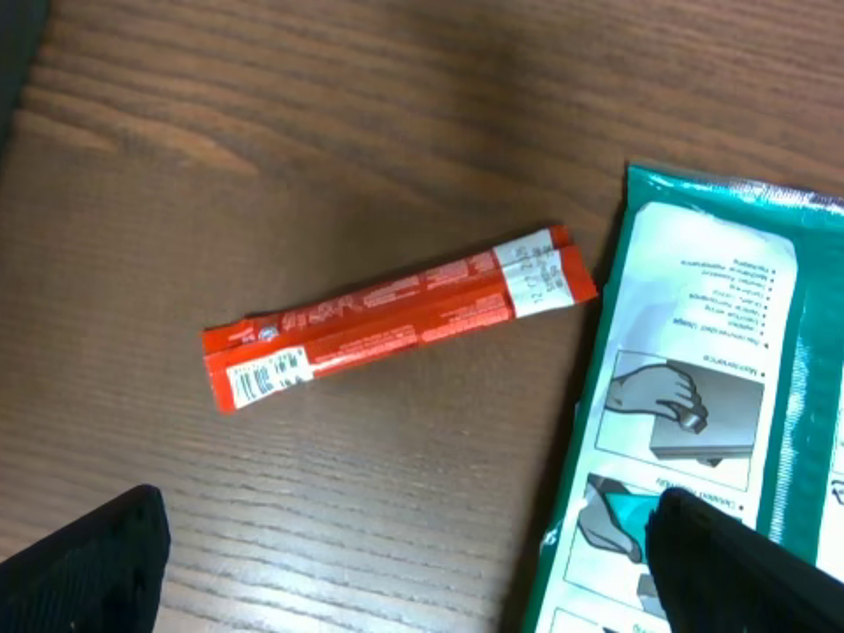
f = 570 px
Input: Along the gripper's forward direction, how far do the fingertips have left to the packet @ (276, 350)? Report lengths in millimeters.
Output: 129
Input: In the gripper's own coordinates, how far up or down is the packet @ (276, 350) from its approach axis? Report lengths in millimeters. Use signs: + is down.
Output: 41
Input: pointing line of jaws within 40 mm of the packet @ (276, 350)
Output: No.
